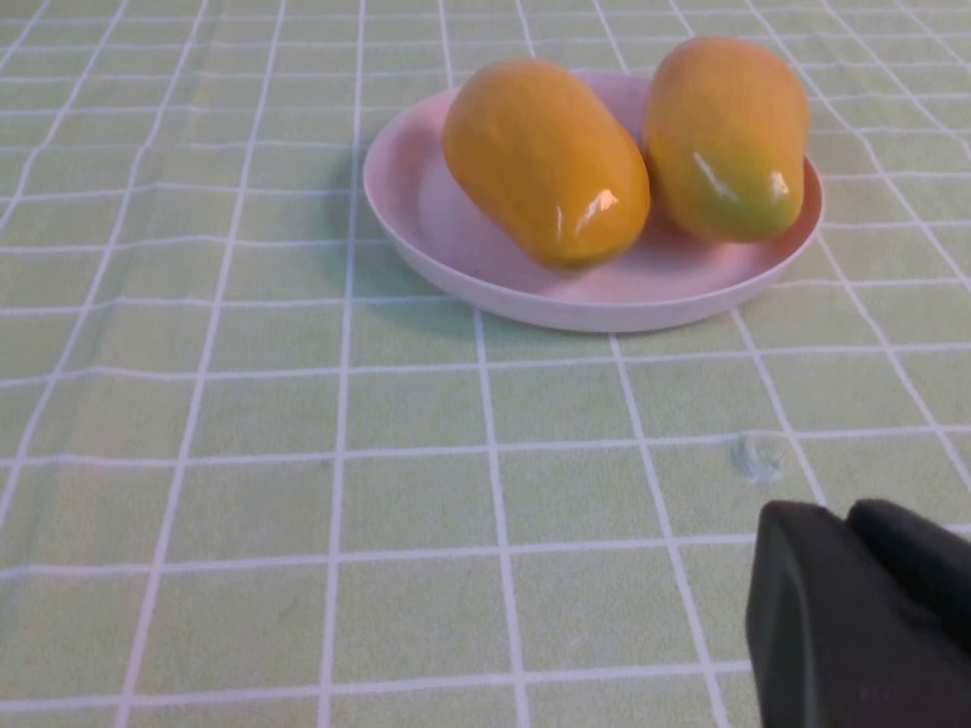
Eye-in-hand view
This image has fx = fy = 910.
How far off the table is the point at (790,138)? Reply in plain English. Measured up from the table, the point at (790,138) is at 4.9 centimeters.
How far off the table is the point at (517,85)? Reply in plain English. Relative to the table, the height of the point at (517,85) is 5.8 centimeters.
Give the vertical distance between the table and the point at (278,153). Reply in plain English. The point at (278,153) is 0.0 centimeters above the table.
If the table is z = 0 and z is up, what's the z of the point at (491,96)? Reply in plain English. Relative to the table, the height of the point at (491,96) is 5.4 centimeters.
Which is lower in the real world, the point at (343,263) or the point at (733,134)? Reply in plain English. Of the point at (343,263) and the point at (733,134), the point at (343,263) is lower.
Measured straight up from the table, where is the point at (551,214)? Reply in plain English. Relative to the table, the height of the point at (551,214) is 4.0 centimeters.
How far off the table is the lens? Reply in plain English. The lens's height over the table is 21.1 centimeters.
